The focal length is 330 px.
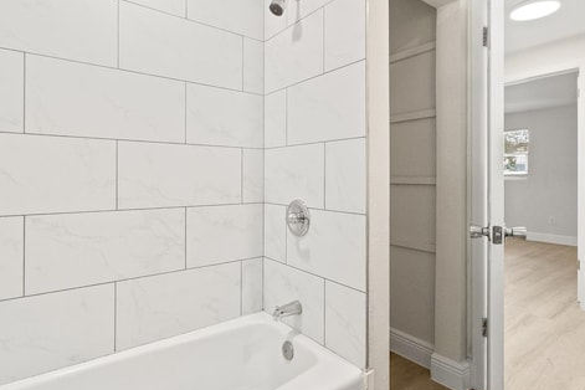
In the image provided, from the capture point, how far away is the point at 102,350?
1.31 m

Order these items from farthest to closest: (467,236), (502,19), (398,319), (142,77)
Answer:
(398,319), (467,236), (142,77), (502,19)

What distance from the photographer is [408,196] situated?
2.07 metres

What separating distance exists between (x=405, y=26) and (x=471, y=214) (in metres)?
1.23

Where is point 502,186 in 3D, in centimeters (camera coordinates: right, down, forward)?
(77, -3, 120)

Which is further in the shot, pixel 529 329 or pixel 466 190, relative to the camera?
pixel 529 329

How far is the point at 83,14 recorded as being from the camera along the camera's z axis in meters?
1.23

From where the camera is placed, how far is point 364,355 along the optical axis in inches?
49.1

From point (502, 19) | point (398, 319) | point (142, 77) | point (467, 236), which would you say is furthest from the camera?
point (398, 319)

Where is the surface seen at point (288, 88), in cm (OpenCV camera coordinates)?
(-2, -50, 154)

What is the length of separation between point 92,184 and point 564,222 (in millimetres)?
4519

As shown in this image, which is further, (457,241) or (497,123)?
(457,241)

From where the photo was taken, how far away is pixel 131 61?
4.36 feet

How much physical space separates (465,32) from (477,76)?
0.94 feet

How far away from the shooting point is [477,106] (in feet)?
5.24

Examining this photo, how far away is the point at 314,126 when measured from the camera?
1.41 m

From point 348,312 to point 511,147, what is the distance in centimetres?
257

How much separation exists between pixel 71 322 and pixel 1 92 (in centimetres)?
83

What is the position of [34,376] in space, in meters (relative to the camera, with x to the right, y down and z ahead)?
(-0.89, 0.62, 1.18)

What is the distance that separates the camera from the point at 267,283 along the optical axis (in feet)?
5.65

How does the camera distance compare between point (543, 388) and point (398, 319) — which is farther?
point (398, 319)

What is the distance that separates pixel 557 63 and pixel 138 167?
2.74 m

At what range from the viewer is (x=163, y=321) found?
4.75ft
